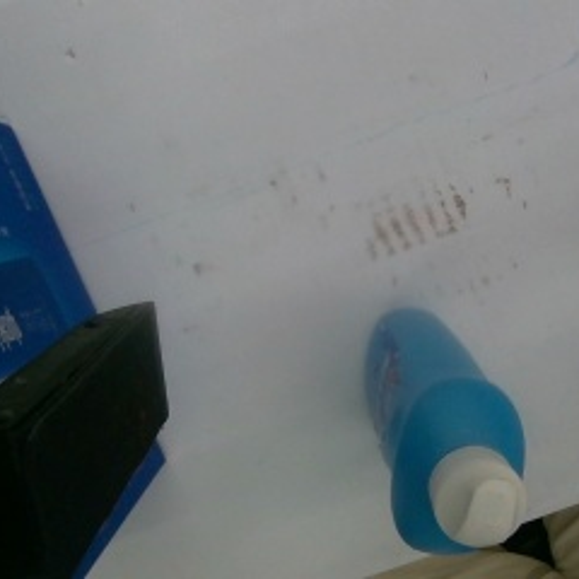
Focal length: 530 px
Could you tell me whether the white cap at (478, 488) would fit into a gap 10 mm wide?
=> Nope
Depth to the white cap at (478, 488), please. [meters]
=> 0.169
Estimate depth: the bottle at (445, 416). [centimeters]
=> 19.9
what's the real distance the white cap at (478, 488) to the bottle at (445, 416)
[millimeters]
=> 34
